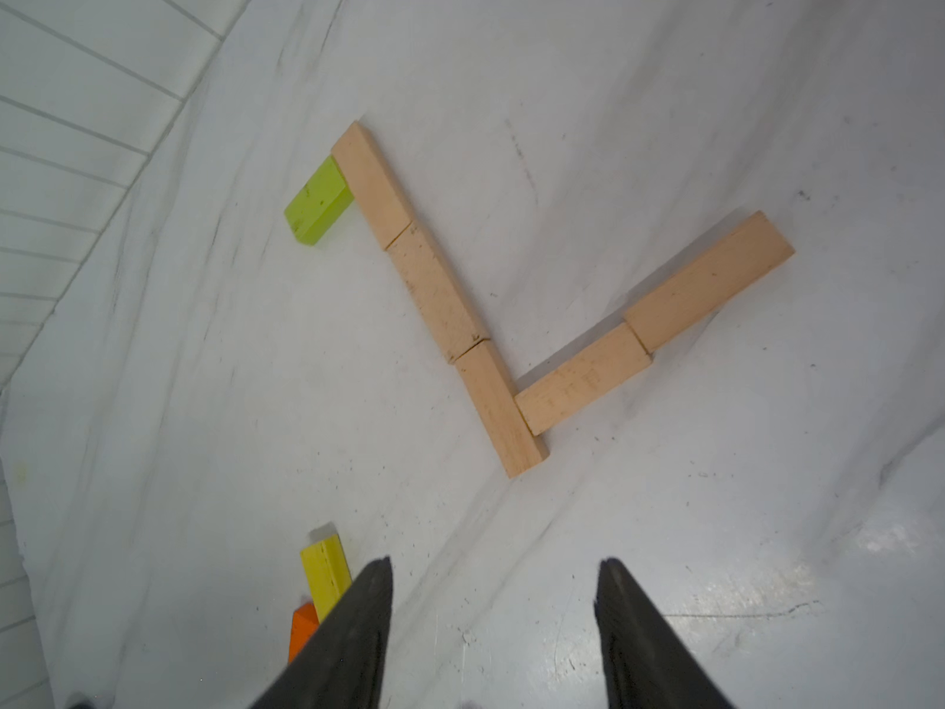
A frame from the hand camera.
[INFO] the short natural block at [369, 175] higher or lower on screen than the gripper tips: higher
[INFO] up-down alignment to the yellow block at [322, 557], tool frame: down 168 millimetres
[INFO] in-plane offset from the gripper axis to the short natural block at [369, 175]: left 89 millimetres, up 68 millimetres
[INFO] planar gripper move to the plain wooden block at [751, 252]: right 118 millimetres, up 45 millimetres
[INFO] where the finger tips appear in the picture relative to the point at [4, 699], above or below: above
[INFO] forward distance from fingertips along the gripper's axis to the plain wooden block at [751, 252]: 123 millimetres
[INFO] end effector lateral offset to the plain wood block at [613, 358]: right 61 millimetres
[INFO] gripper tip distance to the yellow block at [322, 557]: 252 millimetres
